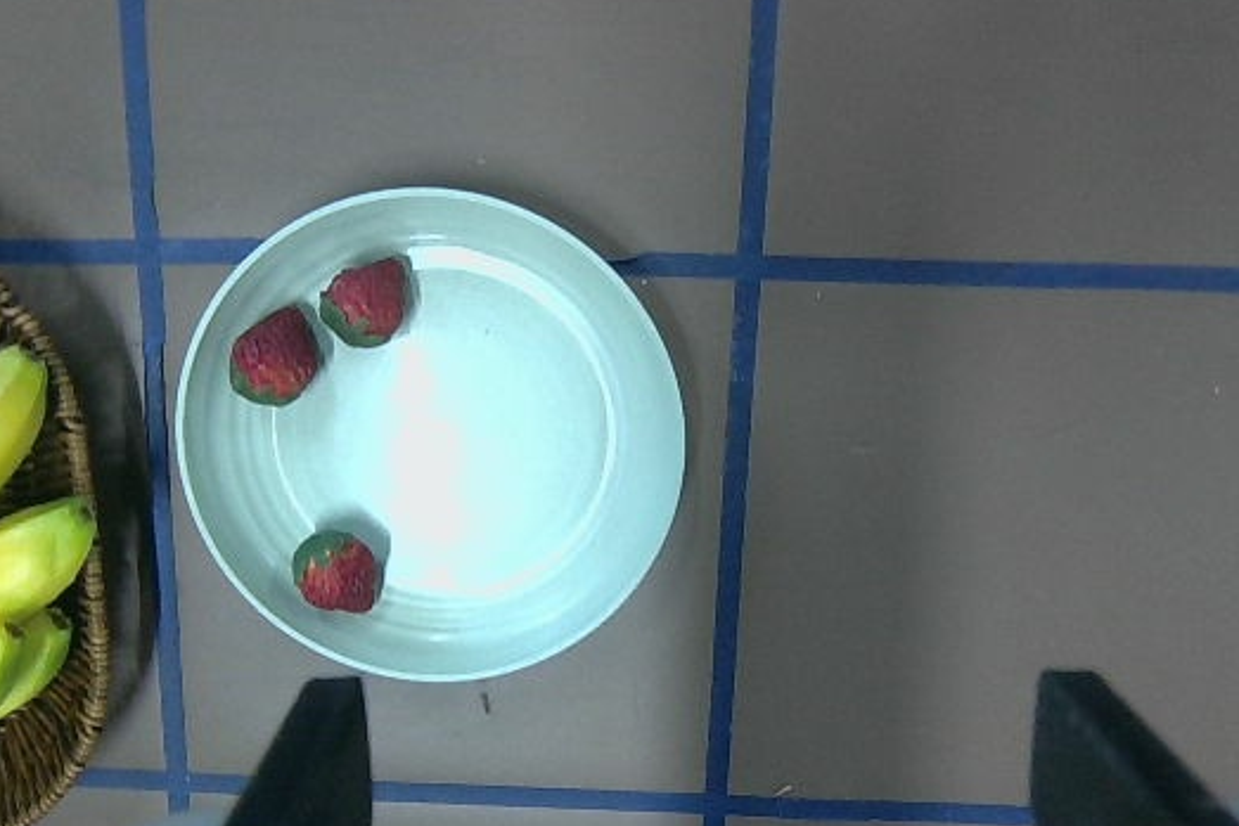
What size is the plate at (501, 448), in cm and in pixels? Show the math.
Physical span: about 19.6 cm
Opposite edges: (178, 435), (683, 435)
Span in the image = 683 - 178 = 505 px
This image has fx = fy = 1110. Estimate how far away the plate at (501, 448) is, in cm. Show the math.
Distance = focal length * physical span / span in the image = 1110 * 19.6 / 505 = 43.1 cm
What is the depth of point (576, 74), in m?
0.421
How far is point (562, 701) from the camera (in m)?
0.479
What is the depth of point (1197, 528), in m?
0.454
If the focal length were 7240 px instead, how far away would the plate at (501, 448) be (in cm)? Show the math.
Distance = focal length * physical span / span in the image = 7240 * 19.6 / 505 = 281.0 cm
